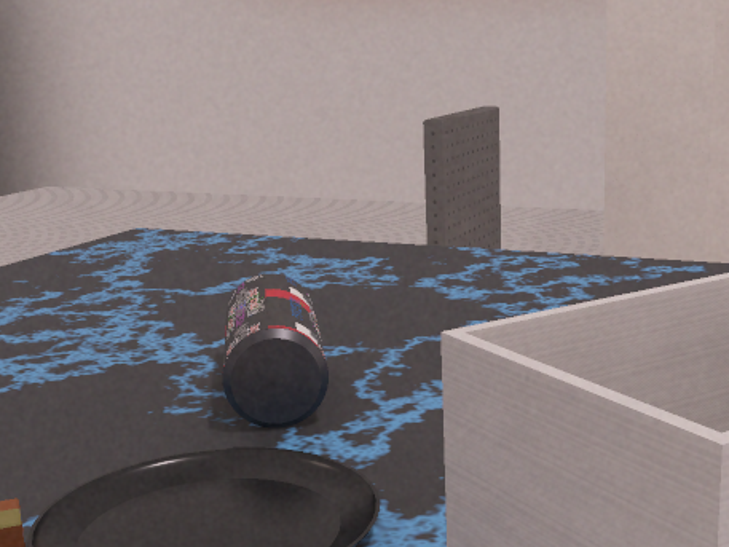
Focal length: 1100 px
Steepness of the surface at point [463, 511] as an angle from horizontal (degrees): 90 deg
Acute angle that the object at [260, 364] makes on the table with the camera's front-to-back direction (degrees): 5 deg
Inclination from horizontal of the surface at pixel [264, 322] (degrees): 8 deg
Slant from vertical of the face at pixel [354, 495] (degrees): 64 deg
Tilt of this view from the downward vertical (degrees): 77 deg
